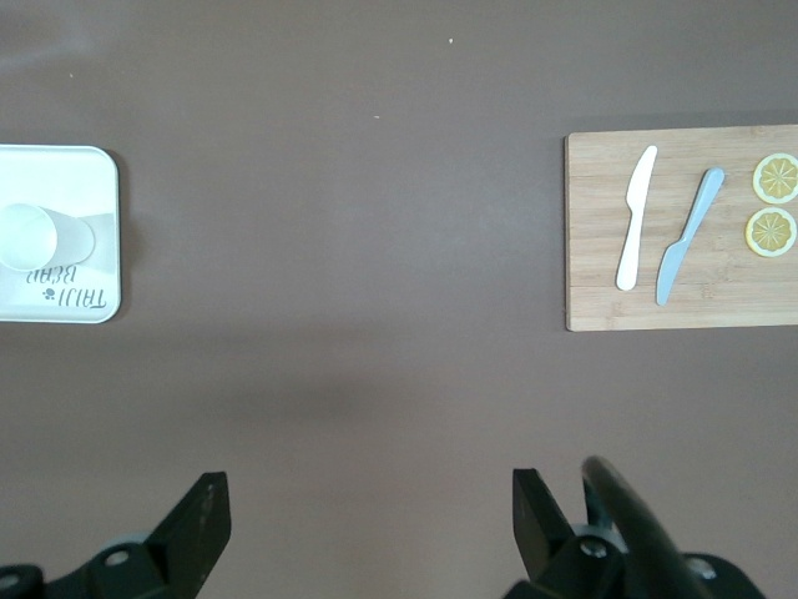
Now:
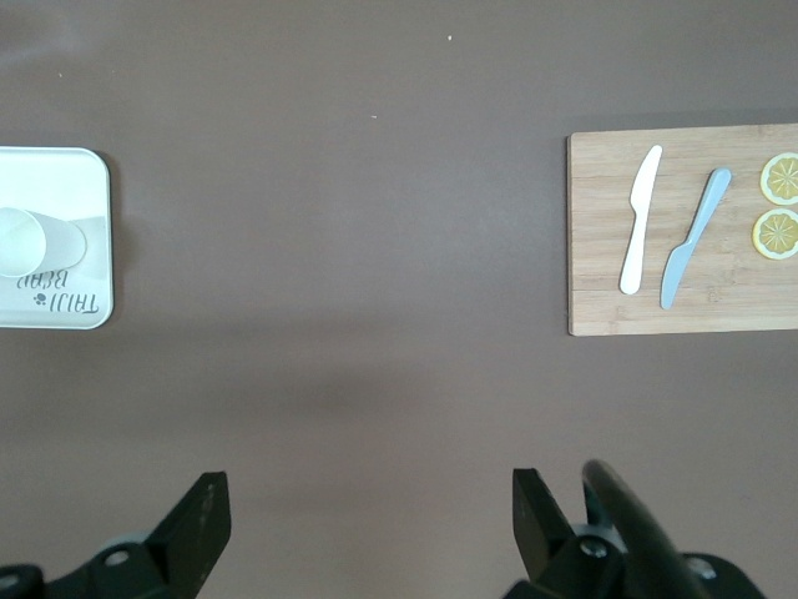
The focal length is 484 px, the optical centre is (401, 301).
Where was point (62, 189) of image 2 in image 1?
[72, 186]
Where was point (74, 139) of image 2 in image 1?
[84, 137]
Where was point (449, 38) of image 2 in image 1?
[450, 40]
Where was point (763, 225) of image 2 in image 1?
[756, 223]
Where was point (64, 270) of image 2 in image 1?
[73, 265]
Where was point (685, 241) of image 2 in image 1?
[679, 239]
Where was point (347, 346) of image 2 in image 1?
[349, 340]
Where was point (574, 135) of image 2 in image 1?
[572, 135]
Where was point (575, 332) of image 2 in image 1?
[572, 327]
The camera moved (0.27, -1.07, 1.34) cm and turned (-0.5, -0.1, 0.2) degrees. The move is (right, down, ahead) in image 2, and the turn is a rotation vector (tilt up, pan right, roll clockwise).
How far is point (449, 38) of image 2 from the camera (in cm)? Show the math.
Match in image 1: (450, 40)
Lens distortion: small
Corrected for the turn = (450, 40) rotated by (0.5, 0.1, -0.2) degrees = (450, 34)
Shift in y = 34 - 38 = -4 px, too small to triangulate
Depth by eye ≈ 56.3 cm
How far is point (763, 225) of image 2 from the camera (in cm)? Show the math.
Match in image 1: (756, 223)
Lens distortion: small
Corrected for the turn = (756, 223) rotated by (0.5, 0.1, -0.2) degrees = (758, 217)
Shift in y = 217 - 225 = -8 px, too small to triangulate
Depth by eye ≈ 56.4 cm
